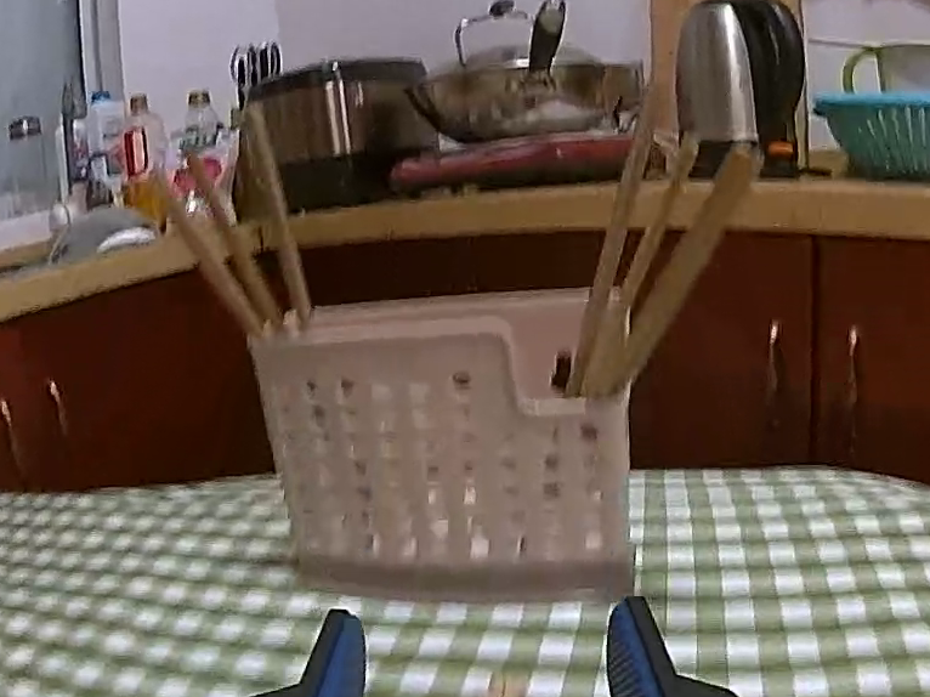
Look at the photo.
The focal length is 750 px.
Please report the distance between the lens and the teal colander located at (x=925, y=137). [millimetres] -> 706 millimetres
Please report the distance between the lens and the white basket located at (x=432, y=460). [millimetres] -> 355 millimetres
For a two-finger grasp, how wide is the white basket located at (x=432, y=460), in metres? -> 0.179 metres
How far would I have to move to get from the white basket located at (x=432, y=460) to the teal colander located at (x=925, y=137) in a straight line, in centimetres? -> 74.1 centimetres
